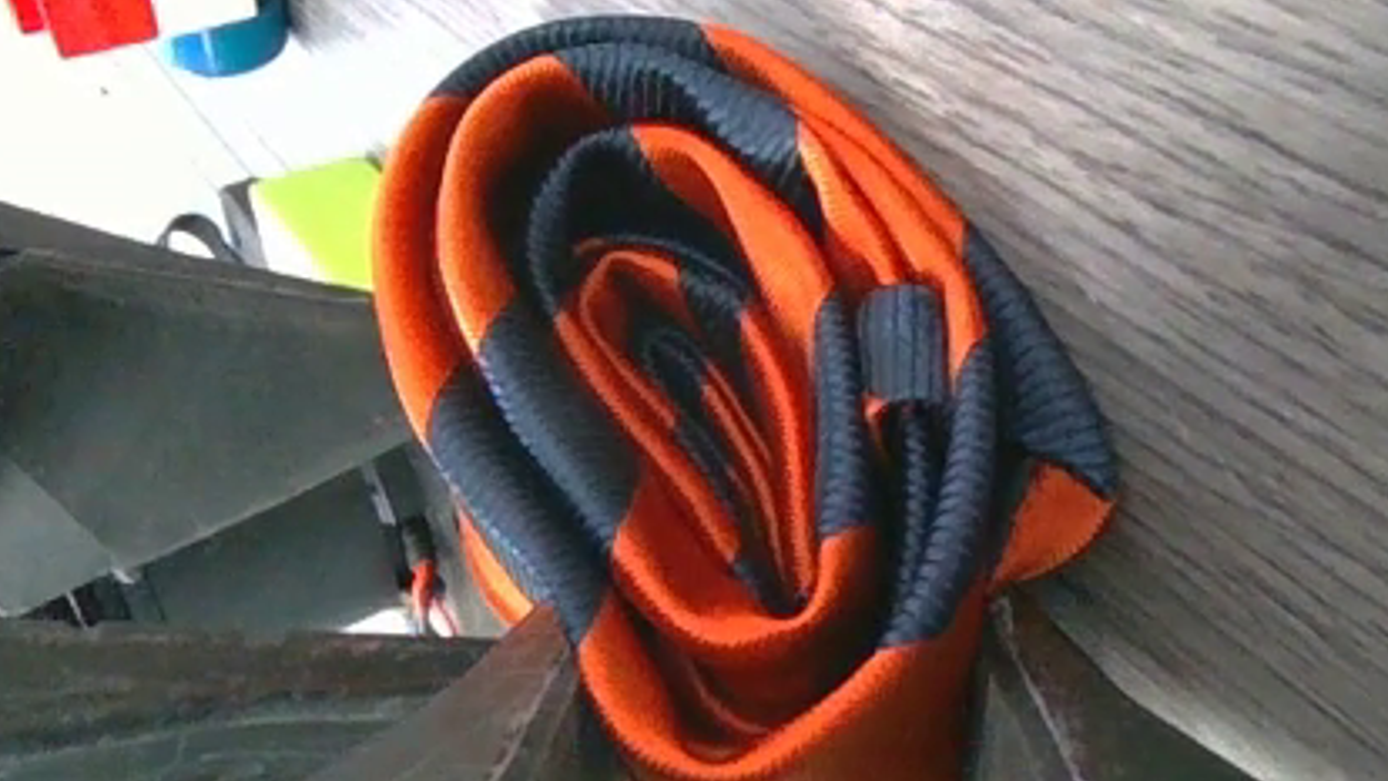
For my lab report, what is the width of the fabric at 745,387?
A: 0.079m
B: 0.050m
B

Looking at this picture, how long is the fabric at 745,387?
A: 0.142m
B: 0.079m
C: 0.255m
B

